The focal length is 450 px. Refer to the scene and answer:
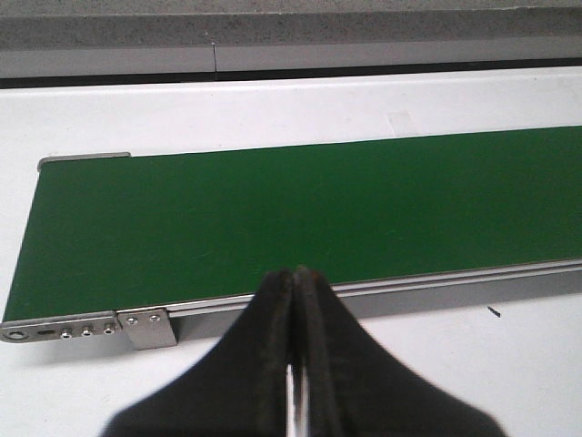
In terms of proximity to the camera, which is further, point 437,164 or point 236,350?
point 437,164

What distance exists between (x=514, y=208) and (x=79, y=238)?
36.4 cm

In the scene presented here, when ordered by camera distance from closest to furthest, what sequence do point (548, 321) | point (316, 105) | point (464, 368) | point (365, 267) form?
point (365, 267) → point (464, 368) → point (548, 321) → point (316, 105)

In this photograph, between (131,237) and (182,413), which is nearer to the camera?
(182,413)

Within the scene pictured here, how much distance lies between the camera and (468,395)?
365 mm

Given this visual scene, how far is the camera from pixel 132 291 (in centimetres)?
32.7

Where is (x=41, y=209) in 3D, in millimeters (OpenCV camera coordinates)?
(-203, 8, 367)

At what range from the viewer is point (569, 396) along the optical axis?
368mm

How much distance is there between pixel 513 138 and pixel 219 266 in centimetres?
31.7

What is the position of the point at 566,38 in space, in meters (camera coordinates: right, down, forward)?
(0.371, -0.218, 0.611)

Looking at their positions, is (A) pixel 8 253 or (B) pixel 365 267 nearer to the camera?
(B) pixel 365 267

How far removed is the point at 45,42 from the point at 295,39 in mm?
285

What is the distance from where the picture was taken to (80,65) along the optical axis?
1.792 feet

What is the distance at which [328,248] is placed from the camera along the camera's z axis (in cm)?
36.0

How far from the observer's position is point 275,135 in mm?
534

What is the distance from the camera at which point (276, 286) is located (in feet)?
0.334

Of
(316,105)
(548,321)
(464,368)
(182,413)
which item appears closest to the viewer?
(182,413)

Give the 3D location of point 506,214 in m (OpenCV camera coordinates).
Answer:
(0.186, 0.012, 0.392)

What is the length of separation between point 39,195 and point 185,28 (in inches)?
10.02

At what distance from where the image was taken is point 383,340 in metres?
0.389

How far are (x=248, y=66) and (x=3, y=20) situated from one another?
0.272m

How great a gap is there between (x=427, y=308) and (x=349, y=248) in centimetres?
10.9

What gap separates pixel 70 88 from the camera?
55.8 cm
